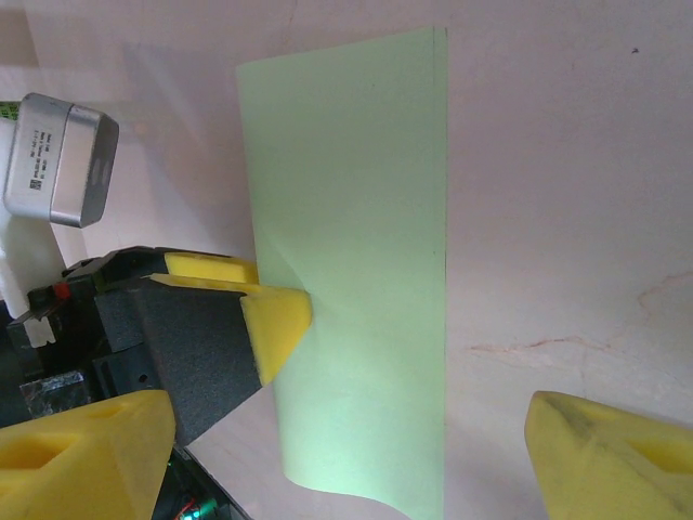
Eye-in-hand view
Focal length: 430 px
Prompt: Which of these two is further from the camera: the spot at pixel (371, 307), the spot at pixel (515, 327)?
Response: The spot at pixel (371, 307).

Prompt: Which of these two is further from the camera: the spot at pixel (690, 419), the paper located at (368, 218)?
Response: The paper located at (368, 218).

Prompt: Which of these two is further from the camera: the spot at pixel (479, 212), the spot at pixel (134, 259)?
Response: The spot at pixel (134, 259).

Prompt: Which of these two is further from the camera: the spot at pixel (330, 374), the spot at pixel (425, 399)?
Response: The spot at pixel (330, 374).

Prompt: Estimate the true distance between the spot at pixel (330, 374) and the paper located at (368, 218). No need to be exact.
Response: 0.09m.

